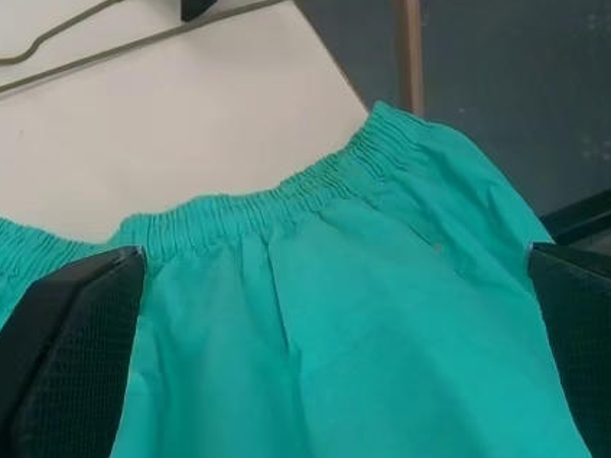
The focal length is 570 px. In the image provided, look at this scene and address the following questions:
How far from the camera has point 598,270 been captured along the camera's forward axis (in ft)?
0.276

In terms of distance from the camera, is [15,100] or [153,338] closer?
[153,338]

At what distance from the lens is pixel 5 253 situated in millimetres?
242

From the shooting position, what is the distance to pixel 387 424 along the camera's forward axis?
16.6 cm

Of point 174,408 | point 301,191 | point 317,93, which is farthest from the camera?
point 317,93

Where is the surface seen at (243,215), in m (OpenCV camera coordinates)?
(-0.026, -0.006, 0.239)

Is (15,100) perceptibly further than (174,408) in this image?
Yes

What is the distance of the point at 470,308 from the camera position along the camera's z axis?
0.190m

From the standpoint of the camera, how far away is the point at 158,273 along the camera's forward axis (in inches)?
8.98

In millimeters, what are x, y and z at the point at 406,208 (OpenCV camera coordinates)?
(42, -9, 241)

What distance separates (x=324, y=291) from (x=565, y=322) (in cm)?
11.4

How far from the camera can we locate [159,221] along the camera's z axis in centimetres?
24.3

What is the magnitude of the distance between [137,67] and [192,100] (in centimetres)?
6.4

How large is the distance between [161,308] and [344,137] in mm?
132

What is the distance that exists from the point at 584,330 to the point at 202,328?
0.462ft

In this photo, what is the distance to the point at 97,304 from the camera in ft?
0.266

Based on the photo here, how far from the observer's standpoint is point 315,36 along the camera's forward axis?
35.7 cm

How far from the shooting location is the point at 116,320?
8.9 cm

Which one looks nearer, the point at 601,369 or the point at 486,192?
the point at 601,369

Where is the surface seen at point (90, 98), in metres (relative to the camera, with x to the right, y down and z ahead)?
(-0.139, -0.084, 0.361)

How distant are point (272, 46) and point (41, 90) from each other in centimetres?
16.2

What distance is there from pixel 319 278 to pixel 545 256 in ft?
0.370

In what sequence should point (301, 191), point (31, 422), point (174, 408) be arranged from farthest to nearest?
point (301, 191) → point (174, 408) → point (31, 422)
